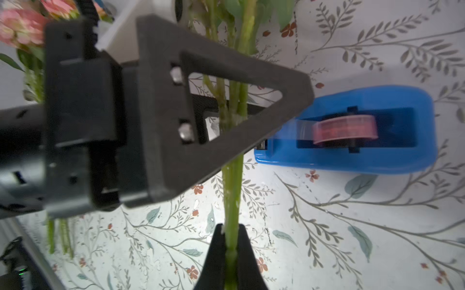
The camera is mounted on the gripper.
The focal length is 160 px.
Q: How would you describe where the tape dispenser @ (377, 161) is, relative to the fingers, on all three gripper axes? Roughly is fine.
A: right 0.09 metres / up 0.03 metres / forward 0.02 metres
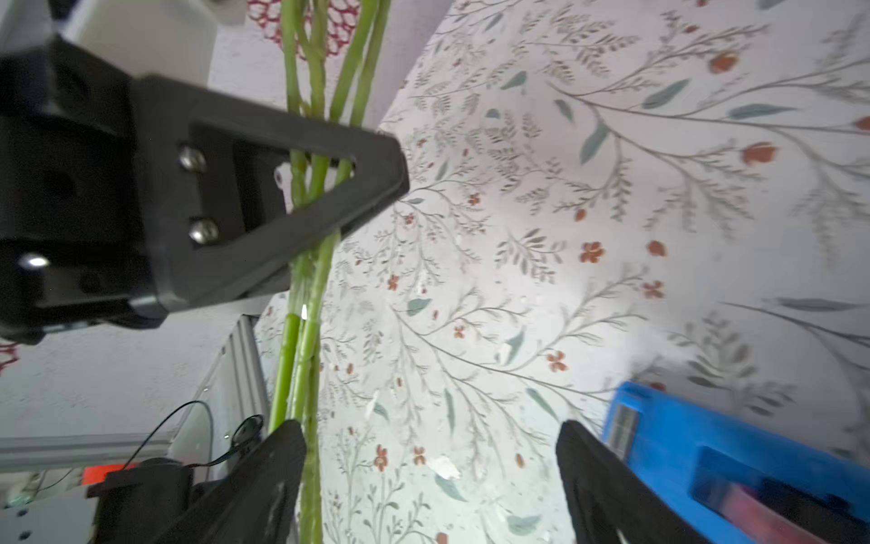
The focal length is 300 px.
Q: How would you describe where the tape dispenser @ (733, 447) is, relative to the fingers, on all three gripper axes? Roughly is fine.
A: right 0.13 metres / down 0.04 metres / forward 0.02 metres
